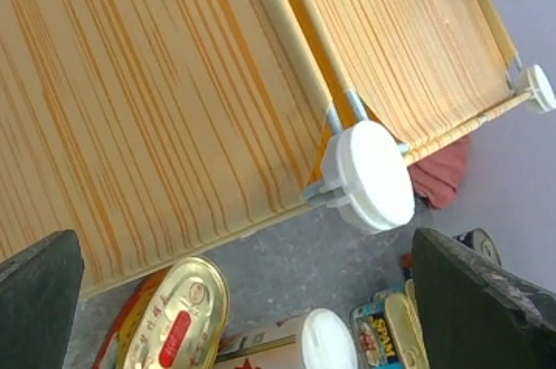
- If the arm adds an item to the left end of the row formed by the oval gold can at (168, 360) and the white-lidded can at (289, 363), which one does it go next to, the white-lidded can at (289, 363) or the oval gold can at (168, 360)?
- The oval gold can
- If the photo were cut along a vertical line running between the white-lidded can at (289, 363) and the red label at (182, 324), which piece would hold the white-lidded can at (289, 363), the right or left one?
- Right
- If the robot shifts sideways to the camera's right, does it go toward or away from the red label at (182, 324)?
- Away from
